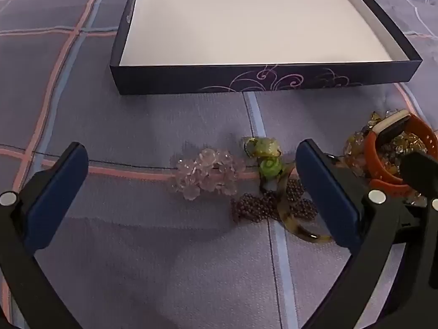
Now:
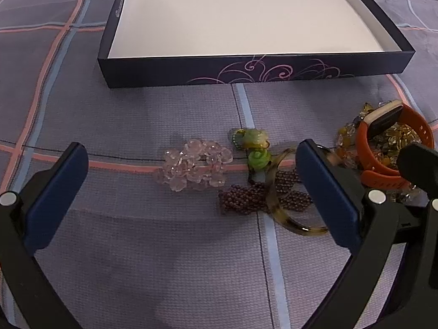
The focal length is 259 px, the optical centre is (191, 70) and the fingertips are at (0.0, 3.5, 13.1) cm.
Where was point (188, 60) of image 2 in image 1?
[201, 69]
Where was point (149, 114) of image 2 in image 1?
[161, 123]
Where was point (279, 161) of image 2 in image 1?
[291, 170]
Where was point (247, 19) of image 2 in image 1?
[257, 26]
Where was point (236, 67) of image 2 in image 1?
[248, 76]
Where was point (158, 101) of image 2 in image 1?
[170, 109]
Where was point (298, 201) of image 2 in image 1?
[308, 209]
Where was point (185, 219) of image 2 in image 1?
[197, 228]
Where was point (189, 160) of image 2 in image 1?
[202, 169]
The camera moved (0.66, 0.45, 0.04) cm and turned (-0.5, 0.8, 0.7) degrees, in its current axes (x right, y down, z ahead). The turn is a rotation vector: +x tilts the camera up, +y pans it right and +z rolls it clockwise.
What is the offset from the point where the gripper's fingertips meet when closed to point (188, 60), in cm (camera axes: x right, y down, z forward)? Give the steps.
Match in image 1: (201, 69)
Lens distortion: small
Without the rotation = (201, 69) rotated by (0.5, -0.8, -0.7) degrees = (197, 67)
Shift in x = 197 − 188 = 9 px, too small to triangulate
Depth ≈ 18.5 cm
Right of the camera = (x − centre x) × depth ÷ focal length = (188 − 191) × 18.5 ÷ 259 = -0.2 cm
Down from the camera = (y − centre y) × depth ÷ focal length = (60 − 70) × 18.5 ÷ 259 = -0.7 cm
From the fingertips = (right, down, depth) − fingertips = (-0.2, -0.7, 18.5) − (0.0, 3.5, 13.1) = (-0.2, -4.2, 5.4) cm
Between the fingers? no
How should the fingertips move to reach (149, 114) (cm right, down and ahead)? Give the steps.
Match in image 1: (161, 123)
Lens distortion: small
Without the rotation = (161, 123) rotated by (0.5, -0.8, -0.7) degrees = (158, 121)
Shift in x = 158 − 149 = 9 px, too small to triangulate
Depth ≈ 18.5 cm
Right of the camera = (x − centre x) × depth ÷ focal length = (149 − 191) × 18.5 ÷ 259 = -3.0 cm
Down from the camera = (y − centre y) × depth ÷ focal length = (114 − 70) × 18.5 ÷ 259 = 3.1 cm
From the fingertips = (right, down, depth) − fingertips = (-3.0, 3.1, 18.5) − (0.0, 3.5, 13.1) = (-3.0, -0.4, 5.4) cm
Between the fingers? no
